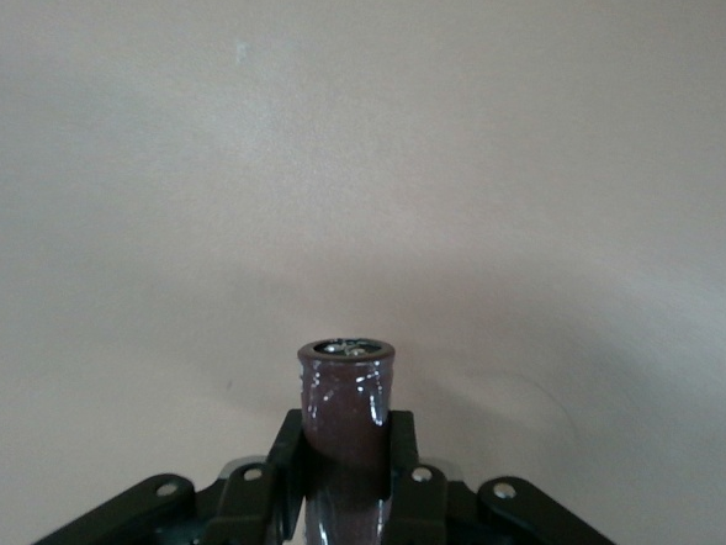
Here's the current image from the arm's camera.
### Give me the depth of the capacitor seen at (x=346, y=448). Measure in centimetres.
About 14.1 centimetres

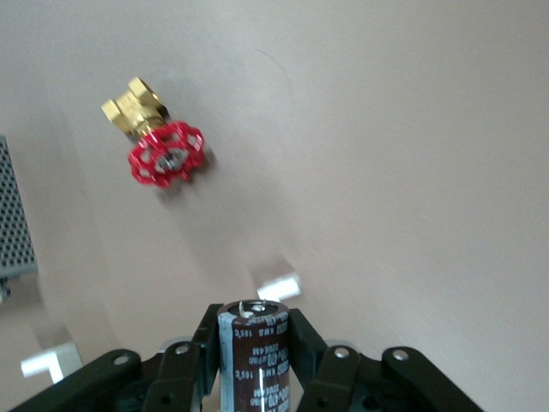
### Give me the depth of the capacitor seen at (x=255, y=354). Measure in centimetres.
About 12.4 centimetres

